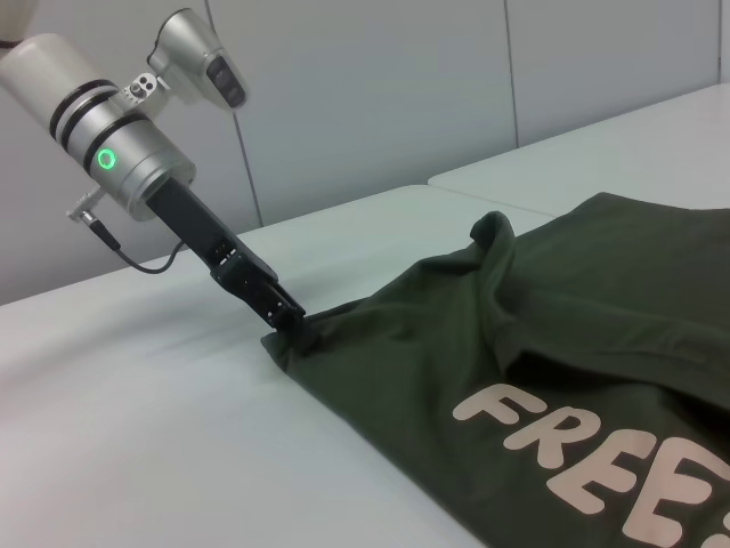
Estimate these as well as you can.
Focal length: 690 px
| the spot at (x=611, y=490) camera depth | 0.312 meters |
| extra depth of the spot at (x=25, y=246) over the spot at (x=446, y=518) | 0.463 meters |
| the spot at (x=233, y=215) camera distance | 0.894 meters |
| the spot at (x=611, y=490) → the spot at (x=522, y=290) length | 0.232 meters |
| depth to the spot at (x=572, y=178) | 0.824 meters |
